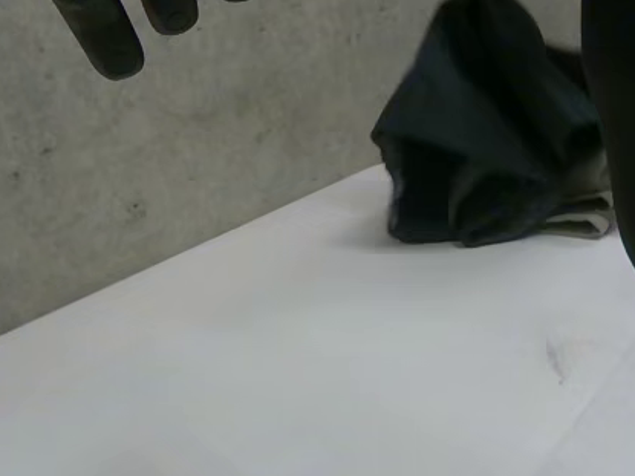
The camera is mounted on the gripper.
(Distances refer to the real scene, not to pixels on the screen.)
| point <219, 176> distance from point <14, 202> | 251 mm |
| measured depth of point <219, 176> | 801 mm |
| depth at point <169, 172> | 750 mm |
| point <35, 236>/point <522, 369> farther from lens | Point <35, 236> |
